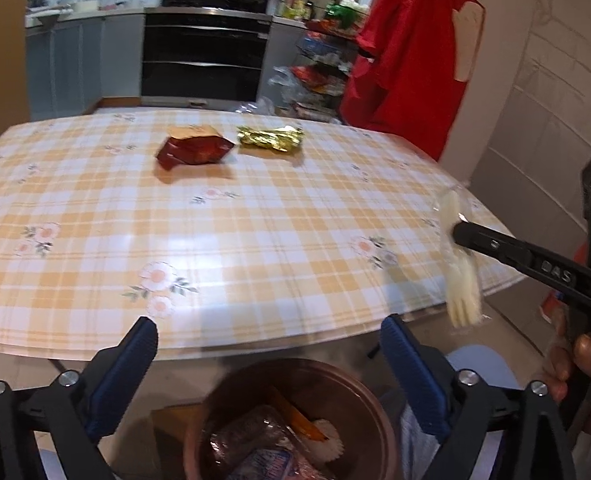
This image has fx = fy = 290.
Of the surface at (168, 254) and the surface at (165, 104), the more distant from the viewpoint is the surface at (165, 104).
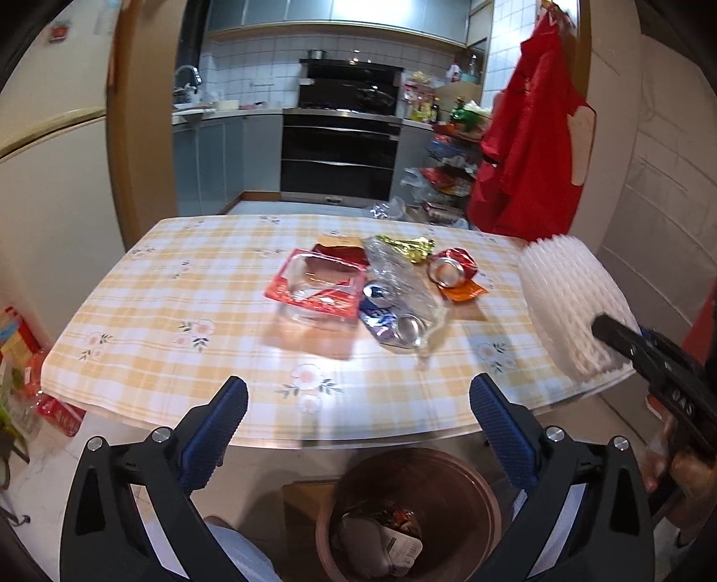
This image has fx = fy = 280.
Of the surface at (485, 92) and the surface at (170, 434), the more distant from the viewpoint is the surface at (485, 92).
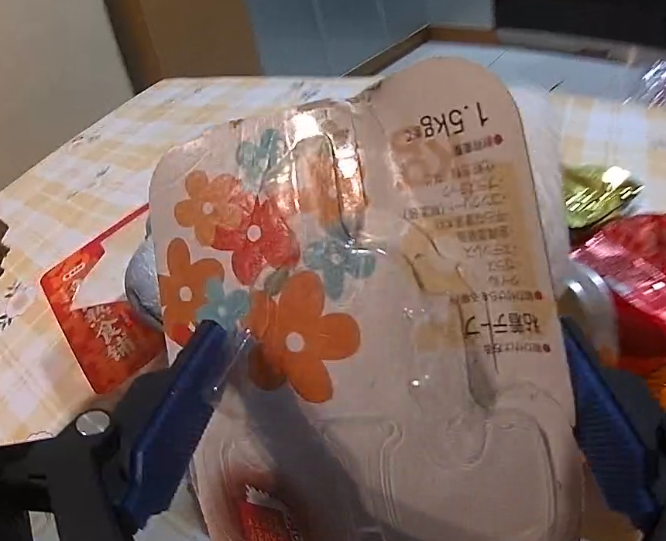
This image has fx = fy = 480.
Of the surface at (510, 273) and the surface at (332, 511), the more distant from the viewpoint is the surface at (332, 511).
